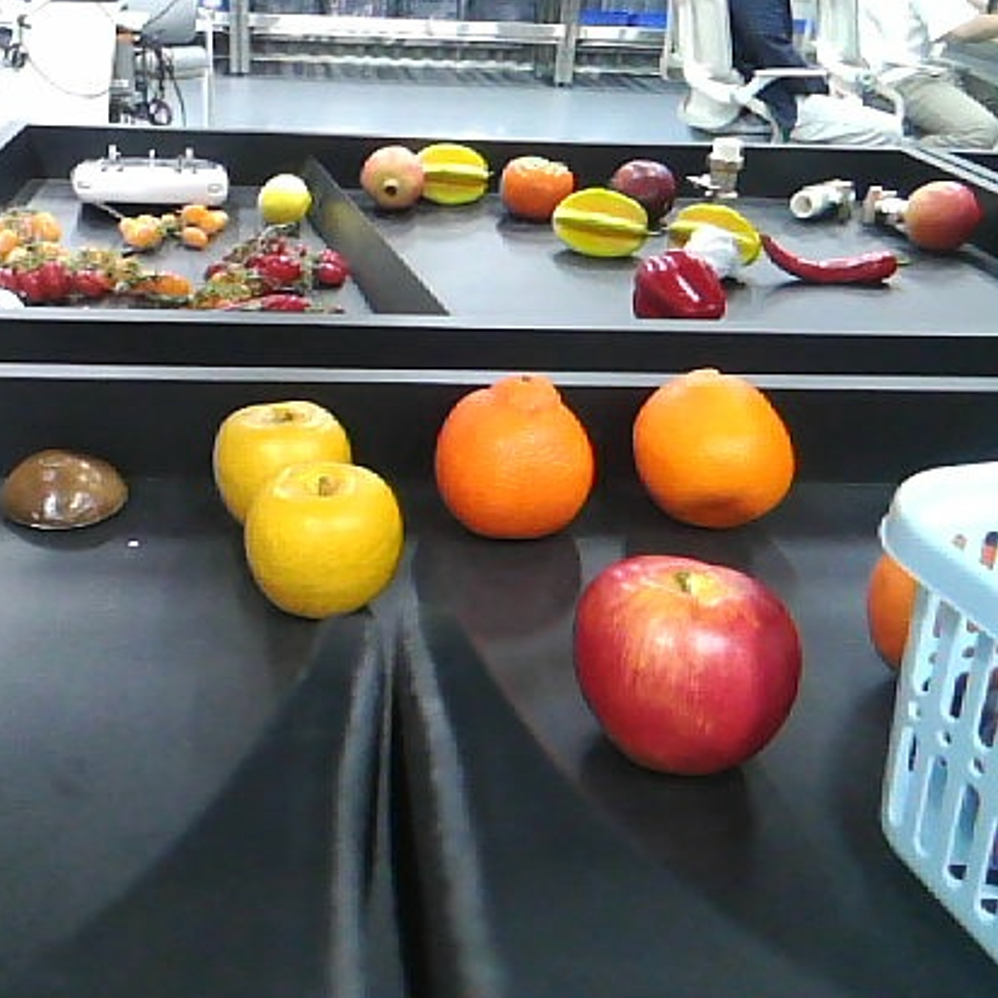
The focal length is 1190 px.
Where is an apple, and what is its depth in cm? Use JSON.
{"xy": [685, 639], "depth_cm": 50.0}
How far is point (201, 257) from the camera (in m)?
1.243
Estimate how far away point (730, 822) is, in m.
0.501
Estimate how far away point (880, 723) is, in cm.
57.2
